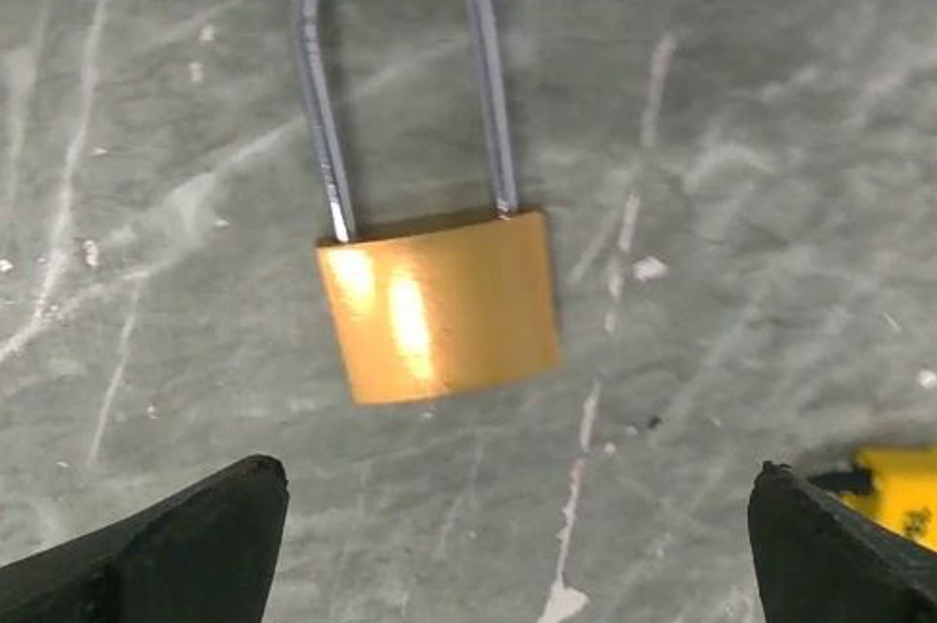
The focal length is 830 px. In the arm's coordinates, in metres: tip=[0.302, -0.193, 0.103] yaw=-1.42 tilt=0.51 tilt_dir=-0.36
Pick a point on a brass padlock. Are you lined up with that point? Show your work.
Brass padlock: at (440, 291)
Going straight down, the gripper lands at: (452, 327)
Error right in the image ≈ -0.002 m
Error up in the image ≈ 0.010 m
Image right, in the arm's axes = (cos(yaw), sin(yaw)) = (cos(-1.42), sin(-1.42)) = (0.150, -0.989)
Image up, in the arm's axes = (-sin(yaw), cos(yaw)) = (0.989, 0.150)
Move = error right × image right + error up × image up = -0.002 × (0.150, -0.989) + 0.010 × (0.989, 0.150) = (0.010, 0.003) m
Goal = tip + move = (0.302, -0.193) + (0.010, 0.003) = (0.312, -0.190) m
Length of the move = √(0.010² + 0.003²) = 0.010 m
Lined up (within 0.02 m)? 0.010 < 0.02, so yes
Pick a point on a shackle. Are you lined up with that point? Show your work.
Shackle: at (486, 56)
Going straight down, the gripper lands at: (452, 327)
Error right in the image ≈ 0.013 m
Error up in the image ≈ 0.065 m
Image right, in the arm's axes = (cos(yaw), sin(yaw)) = (cos(-1.42), sin(-1.42)) = (0.150, -0.989)
Image up, in the arm's axes = (-sin(yaw), cos(yaw)) = (0.989, 0.150)
Move = error right × image right + error up × image up = 0.013 × (0.150, -0.989) + 0.065 × (0.989, 0.150) = (0.066, -0.003) m
Goal = tip + move = (0.302, -0.193) + (0.066, -0.003) = (0.368, -0.196) m
Length of the move = √(0.066² + (-0.003)²) = 0.066 m
Lined up (within 0.02 m)? 0.066 ≥ 0.02, so no
